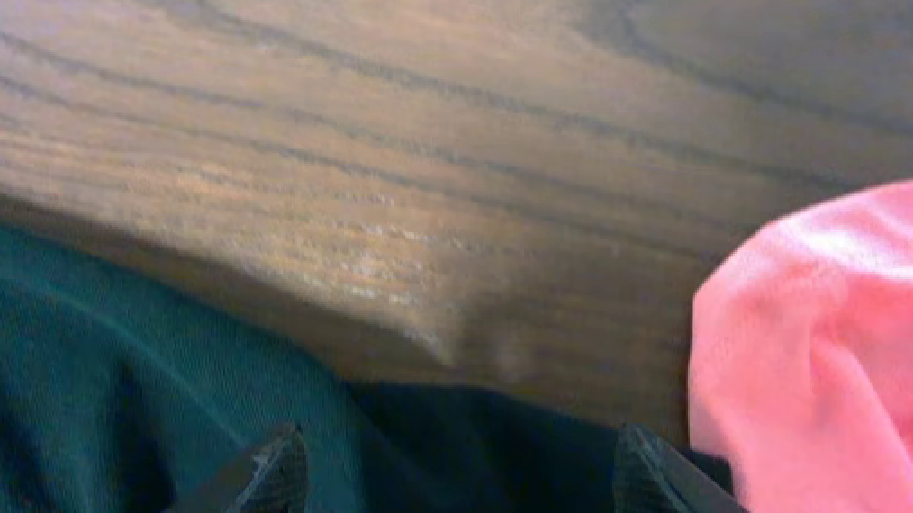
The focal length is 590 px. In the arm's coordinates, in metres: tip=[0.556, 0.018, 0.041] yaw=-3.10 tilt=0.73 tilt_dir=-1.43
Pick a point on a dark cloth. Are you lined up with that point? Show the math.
Dark cloth: pixel (83, 389)
Spot straight below the gripper: (475, 459)
Gap right in the image ≈ -0.097 m
Gap up in the image ≈ 0.015 m
Image right, in the arm's axes = (cos(yaw), sin(yaw)) = (cos(-3.10), sin(-3.10)) = (-0.999, -0.042)
Image up, in the arm's axes = (-sin(yaw), cos(yaw)) = (0.042, -0.999)
Move = gap right × image right + gap up × image up = -0.097 × (-0.999, -0.042) + 0.015 × (0.042, -0.999) = (0.098, -0.011) m
New position = tip + move = (0.556, 0.018) + (0.098, -0.011) = (0.654, 0.007) m
Length of the move = √(0.098² + (-0.011)²) = 0.099 m
Lined up (within 0.02 m)? 0.099 ≥ 0.02, so no
